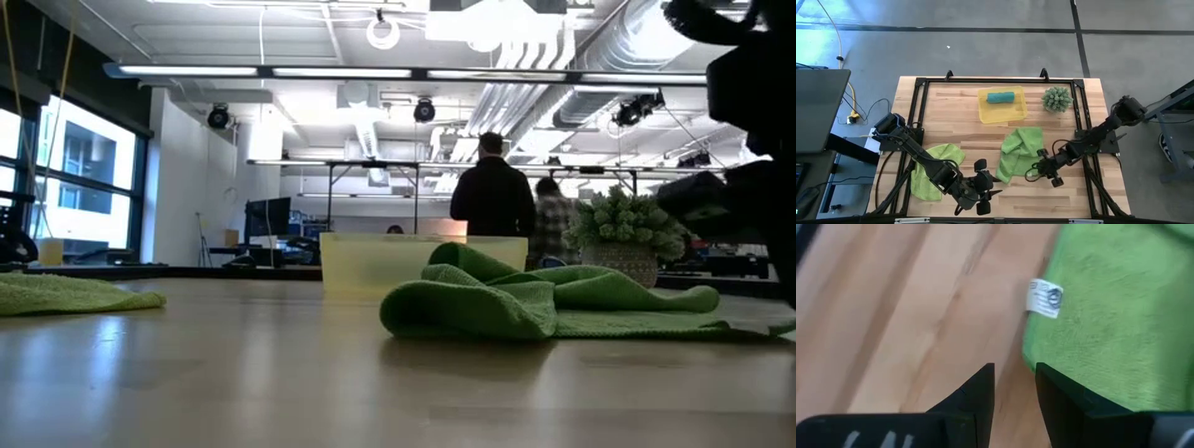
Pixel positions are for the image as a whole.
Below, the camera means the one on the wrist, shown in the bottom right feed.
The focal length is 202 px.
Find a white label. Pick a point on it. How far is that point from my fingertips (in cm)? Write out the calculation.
Where the fingertips would meet: at (1015, 371), depth ≈ 10.9 cm
White label: at (1045, 297), depth ≈ 12.5 cm
Ahead = object depth - fingertip depth = 12.5 - 10.9 = 1.6 cm
Right of the fingertips ≈ 2.0 cm
Down from the fingertips ≈ -4.3 cm
Total distance = √(ahead² + right² + down²) = √(1.6² + 2.0² + (-4.3)²) = 5.0 cm
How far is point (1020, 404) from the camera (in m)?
0.12
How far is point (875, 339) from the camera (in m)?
0.14
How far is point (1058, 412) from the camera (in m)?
0.07
